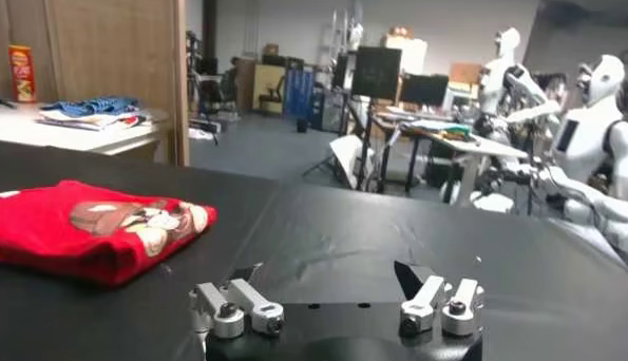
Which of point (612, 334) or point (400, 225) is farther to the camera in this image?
point (400, 225)

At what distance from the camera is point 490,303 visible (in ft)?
1.393

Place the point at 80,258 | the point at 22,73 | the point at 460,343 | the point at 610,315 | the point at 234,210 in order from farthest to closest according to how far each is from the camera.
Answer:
1. the point at 22,73
2. the point at 234,210
3. the point at 610,315
4. the point at 80,258
5. the point at 460,343

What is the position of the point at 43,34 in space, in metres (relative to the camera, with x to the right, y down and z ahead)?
(-1.152, -0.621, 1.480)

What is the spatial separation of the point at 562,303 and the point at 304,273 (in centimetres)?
33.7

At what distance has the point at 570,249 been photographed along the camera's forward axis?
0.627m

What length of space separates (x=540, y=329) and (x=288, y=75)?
604.9 cm

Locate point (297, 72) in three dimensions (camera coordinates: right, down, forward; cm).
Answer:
(-29.7, -186.4, 604.1)

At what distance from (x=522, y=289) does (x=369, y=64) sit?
1.863m

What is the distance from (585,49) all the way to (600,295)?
6.732 m

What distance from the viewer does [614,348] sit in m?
0.366

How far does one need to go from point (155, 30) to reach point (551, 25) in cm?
635.0

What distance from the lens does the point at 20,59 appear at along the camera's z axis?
1.361 metres

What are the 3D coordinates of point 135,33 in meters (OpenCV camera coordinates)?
(-0.764, -0.628, 1.488)

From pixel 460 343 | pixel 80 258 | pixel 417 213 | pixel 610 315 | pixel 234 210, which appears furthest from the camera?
pixel 417 213

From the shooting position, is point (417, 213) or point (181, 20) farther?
point (181, 20)

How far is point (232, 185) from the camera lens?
2.486 feet

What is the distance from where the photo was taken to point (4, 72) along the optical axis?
1.472 meters

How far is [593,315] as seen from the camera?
426 millimetres

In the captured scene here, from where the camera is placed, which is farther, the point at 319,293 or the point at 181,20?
the point at 181,20

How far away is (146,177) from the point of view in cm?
73.6

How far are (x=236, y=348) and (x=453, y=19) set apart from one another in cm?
680.8

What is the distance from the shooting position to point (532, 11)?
570.2 centimetres
